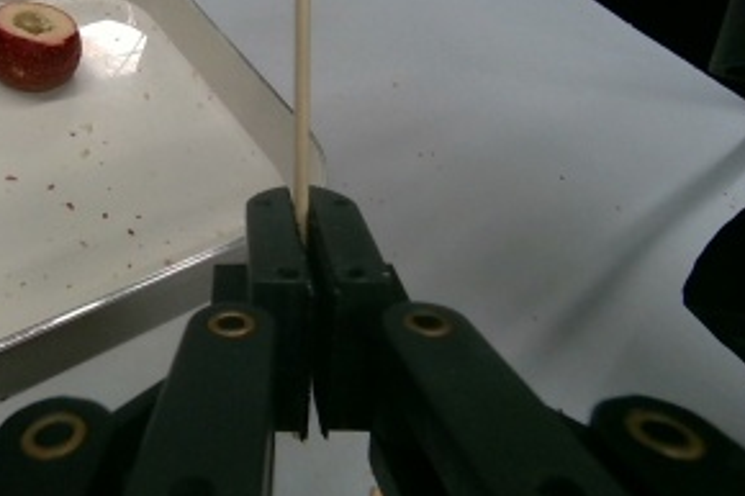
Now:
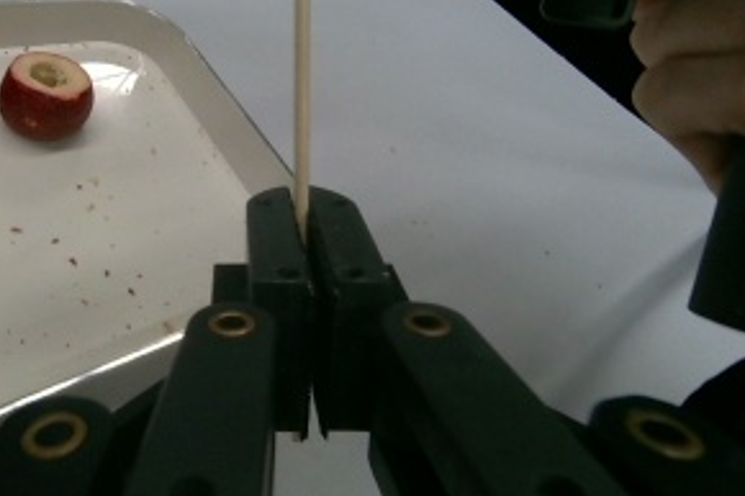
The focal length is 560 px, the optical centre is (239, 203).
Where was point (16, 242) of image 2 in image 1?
[12, 190]
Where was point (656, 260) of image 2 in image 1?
[677, 180]
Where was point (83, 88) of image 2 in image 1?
[69, 33]
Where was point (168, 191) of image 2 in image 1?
[163, 134]
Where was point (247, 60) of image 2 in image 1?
[240, 3]
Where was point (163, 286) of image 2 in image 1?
[162, 225]
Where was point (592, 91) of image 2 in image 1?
[605, 15]
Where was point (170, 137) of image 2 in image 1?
[163, 81]
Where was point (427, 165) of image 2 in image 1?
[432, 97]
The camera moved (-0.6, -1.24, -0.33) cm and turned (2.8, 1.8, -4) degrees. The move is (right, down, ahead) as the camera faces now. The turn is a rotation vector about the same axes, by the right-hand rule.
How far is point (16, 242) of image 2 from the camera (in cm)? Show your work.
Match in image 1: (12, 190)
Lens distortion: small
Without the rotation = (12, 190) rotated by (-2.8, -1.8, 4) degrees = (-8, 201)
Shift in y = 201 − 242 = -41 px
Pixels from centre = 201 − 203 = -2 px
Depth = (focal length × move down − pixels from centre × move ahead) / shift = (560 × (-1.24) − (-2) × (-0.33)) / (-41) = (-694.4 − 0.66) / (-41) = -695.06 / (-41) = 17.0 cm
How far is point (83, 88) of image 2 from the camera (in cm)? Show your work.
Match in image 1: (69, 33)
Lens distortion: small
Without the rotation = (69, 33) rotated by (-2.8, -1.8, 4) degrees = (63, 49)
Shift in y = 49 − 88 = -39 px
Pixels from centre = 49 − 203 = -154 px
Depth = (focal length × move down − pixels from centre × move ahead) / shift = (560 × (-1.24) − (-154) × (-0.33)) / (-39) = (-694.4 − 50.82) / (-39) = -745.22 / (-39) = 19.1 cm
